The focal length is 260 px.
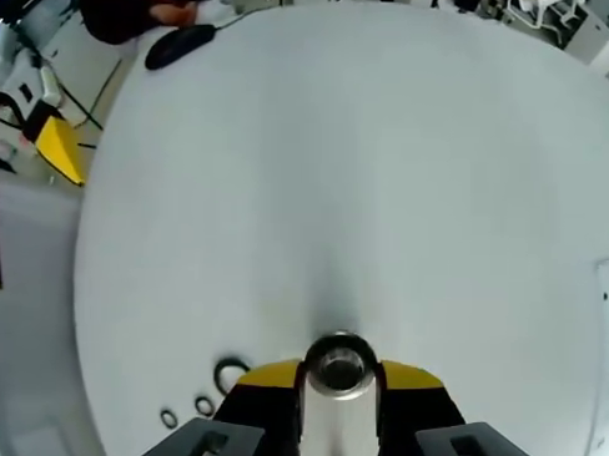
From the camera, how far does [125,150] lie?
25.0cm

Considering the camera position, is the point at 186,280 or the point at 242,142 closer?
the point at 186,280

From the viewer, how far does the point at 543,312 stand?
0.501 ft

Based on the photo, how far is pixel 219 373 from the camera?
0.562ft

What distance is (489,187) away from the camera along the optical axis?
7.56 inches

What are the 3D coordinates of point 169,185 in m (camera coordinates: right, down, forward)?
(-0.128, -0.042, 0.225)

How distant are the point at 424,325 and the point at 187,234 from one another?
7.83 inches

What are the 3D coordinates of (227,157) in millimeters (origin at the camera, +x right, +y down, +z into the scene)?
(-69, -63, 225)

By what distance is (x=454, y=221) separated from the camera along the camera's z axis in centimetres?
18.7

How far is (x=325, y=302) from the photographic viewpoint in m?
0.18

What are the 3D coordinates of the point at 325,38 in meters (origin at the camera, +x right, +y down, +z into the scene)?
(0.019, -0.240, 0.270)

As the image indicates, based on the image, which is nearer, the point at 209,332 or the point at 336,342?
the point at 336,342

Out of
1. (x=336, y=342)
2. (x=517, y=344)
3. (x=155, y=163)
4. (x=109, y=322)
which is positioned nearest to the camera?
(x=336, y=342)

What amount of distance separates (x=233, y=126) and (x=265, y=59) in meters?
0.11

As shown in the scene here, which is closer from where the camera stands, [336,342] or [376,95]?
[336,342]

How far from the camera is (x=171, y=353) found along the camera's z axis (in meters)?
0.18

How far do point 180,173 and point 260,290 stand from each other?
13.5 cm

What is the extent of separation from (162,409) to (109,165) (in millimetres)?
268

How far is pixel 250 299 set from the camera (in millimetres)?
186

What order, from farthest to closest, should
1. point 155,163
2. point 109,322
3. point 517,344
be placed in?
1. point 155,163
2. point 109,322
3. point 517,344

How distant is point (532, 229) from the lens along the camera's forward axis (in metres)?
0.18

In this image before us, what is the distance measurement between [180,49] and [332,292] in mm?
370

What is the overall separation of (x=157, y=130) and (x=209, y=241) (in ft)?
0.52
